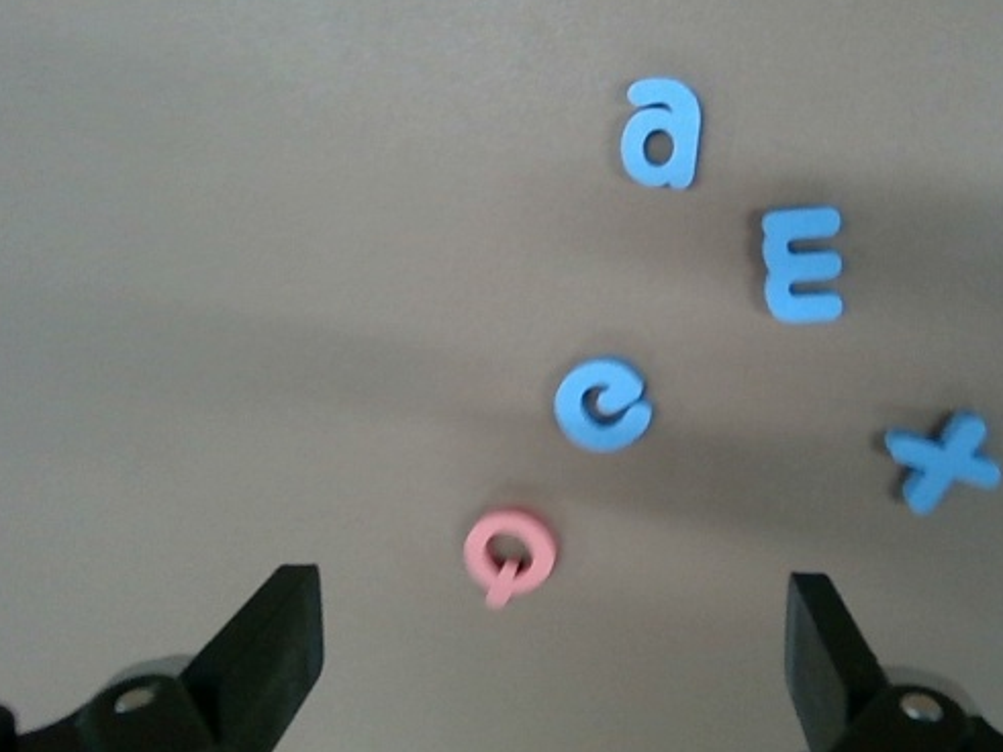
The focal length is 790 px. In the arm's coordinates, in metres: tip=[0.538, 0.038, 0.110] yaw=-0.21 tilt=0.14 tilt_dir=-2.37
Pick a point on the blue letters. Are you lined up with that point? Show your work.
Blue letters: at (601, 405)
Going straight down, the gripper lands at: (600, 422)
Offset right in the picture ≈ 0.001 m
Offset up in the picture ≈ 0.006 m
Picture right, in the arm's axes = (cos(yaw), sin(yaw)) = (cos(-0.21), sin(-0.21)) = (0.978, -0.208)
Picture up, in the arm's axes = (-sin(yaw), cos(yaw)) = (0.208, 0.978)
Move = offset right × picture right + offset up × picture up = 0.001 × (0.978, -0.208) + 0.006 × (0.208, 0.978) = (0.002, 0.006) m
Goal = tip + move = (0.538, 0.038) + (0.002, 0.006) = (0.540, 0.044) m
Length of the move = √(0.002² + 0.006²) = 0.006 m
Lined up (within 0.02 m)? 0.006 < 0.02, so yes
